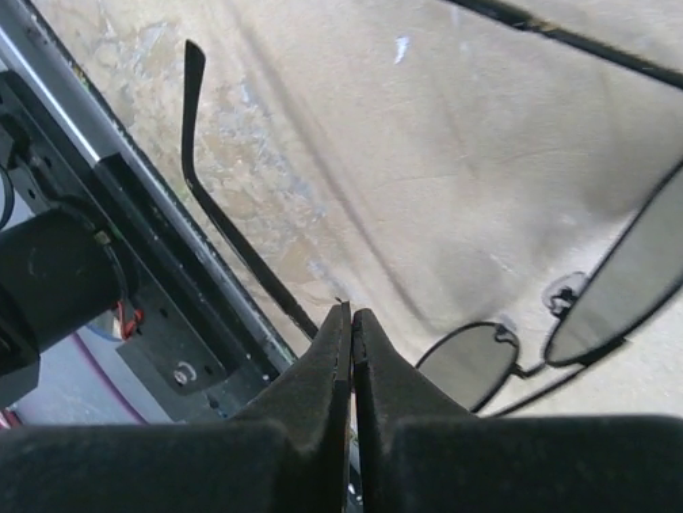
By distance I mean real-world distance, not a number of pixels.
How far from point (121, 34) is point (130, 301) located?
148 mm

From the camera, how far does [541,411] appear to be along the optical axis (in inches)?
7.89

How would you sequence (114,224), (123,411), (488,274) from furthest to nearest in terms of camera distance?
(123,411)
(114,224)
(488,274)

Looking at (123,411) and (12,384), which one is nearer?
(12,384)

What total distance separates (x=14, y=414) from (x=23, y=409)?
37 millimetres

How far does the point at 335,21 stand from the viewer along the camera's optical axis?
167 millimetres

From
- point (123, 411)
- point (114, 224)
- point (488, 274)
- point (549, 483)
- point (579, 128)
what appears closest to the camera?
point (549, 483)

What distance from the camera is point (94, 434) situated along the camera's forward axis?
4.1 centimetres

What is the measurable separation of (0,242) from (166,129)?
10.2 centimetres

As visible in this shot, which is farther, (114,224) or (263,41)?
(114,224)

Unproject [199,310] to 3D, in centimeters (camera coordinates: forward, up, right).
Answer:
(29.6, -2.9, -7.8)

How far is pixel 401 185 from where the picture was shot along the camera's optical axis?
0.184m

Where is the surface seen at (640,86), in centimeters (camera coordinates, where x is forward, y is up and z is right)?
(12.8, 4.2, 7.4)

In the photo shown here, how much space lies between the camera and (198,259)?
294mm

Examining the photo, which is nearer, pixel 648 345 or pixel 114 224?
pixel 648 345

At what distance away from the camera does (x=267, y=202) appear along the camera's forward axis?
227mm

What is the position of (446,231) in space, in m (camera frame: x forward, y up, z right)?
(0.183, 0.009, 0.036)

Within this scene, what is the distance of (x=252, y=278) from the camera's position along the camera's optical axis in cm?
26.0

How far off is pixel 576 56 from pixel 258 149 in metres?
0.125

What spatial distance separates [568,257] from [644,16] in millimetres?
70

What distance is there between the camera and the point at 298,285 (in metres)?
0.244

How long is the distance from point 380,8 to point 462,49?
0.093 feet

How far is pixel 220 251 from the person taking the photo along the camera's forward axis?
265mm
